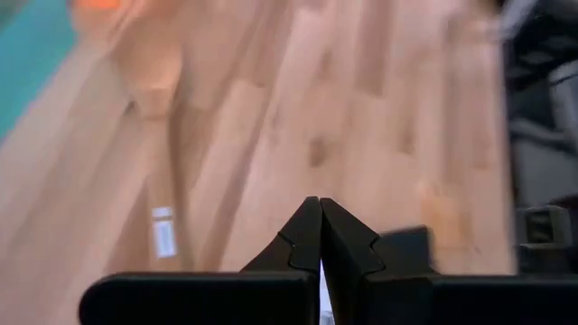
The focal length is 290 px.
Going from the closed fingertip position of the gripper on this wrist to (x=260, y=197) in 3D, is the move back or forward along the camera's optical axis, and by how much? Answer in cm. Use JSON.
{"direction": "forward", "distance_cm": 17.3}

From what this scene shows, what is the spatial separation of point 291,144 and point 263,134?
0.102ft

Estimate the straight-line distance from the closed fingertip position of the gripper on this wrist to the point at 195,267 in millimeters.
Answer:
178

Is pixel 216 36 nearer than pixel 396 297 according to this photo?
No

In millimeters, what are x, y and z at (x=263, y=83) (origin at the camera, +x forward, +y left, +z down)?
(328, 31, -92)

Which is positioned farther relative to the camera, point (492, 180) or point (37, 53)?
point (492, 180)

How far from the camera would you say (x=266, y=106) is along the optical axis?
0.319m

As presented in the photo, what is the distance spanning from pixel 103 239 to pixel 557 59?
76.0 cm

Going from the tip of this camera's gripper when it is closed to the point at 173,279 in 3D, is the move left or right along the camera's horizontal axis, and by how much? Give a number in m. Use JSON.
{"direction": "left", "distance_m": 0.025}

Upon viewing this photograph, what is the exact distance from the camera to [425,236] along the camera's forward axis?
0.262 metres

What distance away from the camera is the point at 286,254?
0.214ft

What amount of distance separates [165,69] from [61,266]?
0.196 metres

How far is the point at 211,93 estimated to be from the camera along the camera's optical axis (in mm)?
308

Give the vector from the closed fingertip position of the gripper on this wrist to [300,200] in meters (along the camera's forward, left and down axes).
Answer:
(0.182, 0.001, 0.016)

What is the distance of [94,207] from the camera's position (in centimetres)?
24.3

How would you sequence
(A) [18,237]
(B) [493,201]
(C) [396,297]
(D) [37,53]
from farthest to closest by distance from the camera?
(B) [493,201] > (D) [37,53] > (A) [18,237] > (C) [396,297]

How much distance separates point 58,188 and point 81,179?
0.059 ft

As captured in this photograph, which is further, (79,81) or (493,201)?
(493,201)

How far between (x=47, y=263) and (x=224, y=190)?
0.475ft

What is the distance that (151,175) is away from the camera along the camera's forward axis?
0.258 metres

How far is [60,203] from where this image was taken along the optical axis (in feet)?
0.779

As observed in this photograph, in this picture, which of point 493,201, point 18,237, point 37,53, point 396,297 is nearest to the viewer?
point 396,297

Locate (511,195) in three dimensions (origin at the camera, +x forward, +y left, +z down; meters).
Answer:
(0.363, -0.277, 0.037)

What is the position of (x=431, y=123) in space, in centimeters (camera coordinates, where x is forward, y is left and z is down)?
(37.1, -17.9, -5.4)

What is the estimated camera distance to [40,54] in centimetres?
27.5

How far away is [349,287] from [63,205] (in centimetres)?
26.4

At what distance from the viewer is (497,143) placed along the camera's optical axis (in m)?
0.389
